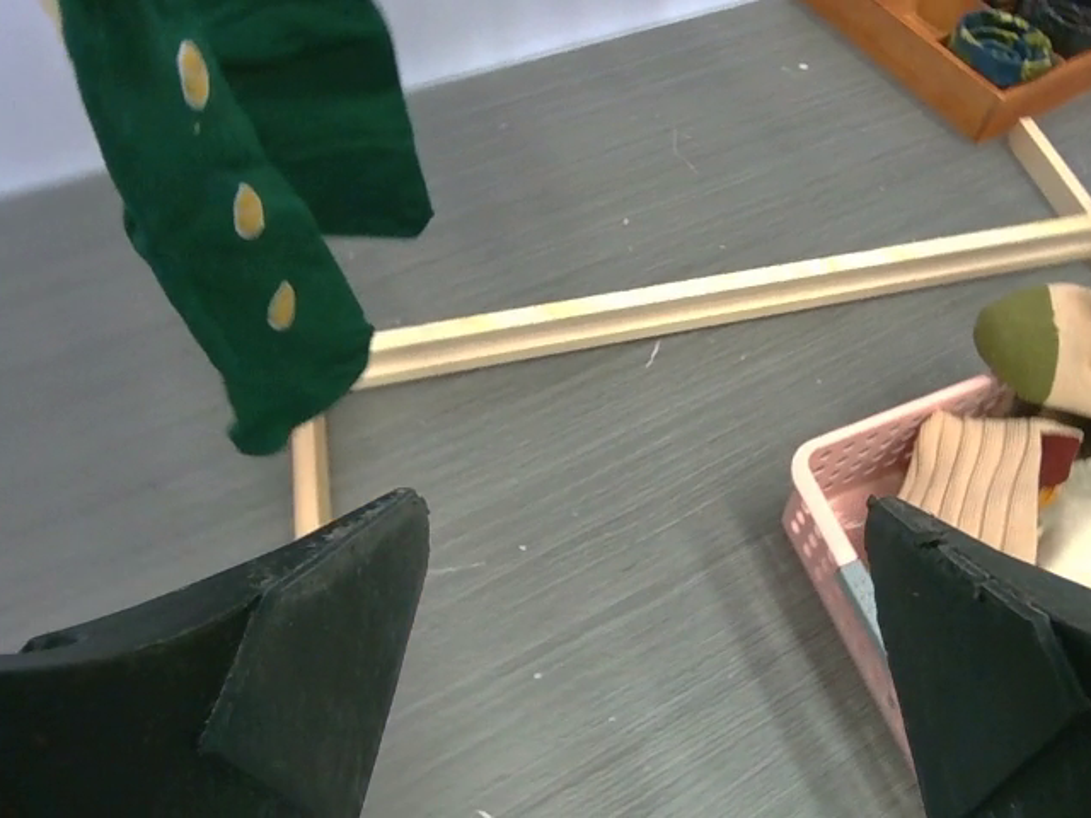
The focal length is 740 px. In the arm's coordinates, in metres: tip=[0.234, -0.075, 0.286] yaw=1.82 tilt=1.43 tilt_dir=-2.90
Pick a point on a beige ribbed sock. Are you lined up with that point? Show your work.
Beige ribbed sock: at (989, 464)
Going straight down, the gripper lands at: (624, 725)
Offset right in the picture ≈ 0.187 m
Offset up in the picture ≈ 0.114 m
Picture right, in the arm's axes = (cos(yaw), sin(yaw)) = (cos(1.82), sin(1.82)) = (-0.247, 0.969)
Picture up, in the arm's axes = (-sin(yaw), cos(yaw)) = (-0.969, -0.247)
Move = offset right · picture right + offset up · picture up = 0.187 · (-0.247, 0.969) + 0.114 · (-0.969, -0.247) = (-0.157, 0.153) m
New position = tip + move = (0.234, -0.075) + (-0.157, 0.153) = (0.077, 0.078) m
Length of the move = √((-0.157)² + 0.153²) = 0.219 m
Lined up (within 0.02 m)? 0.219 ≥ 0.02, so no
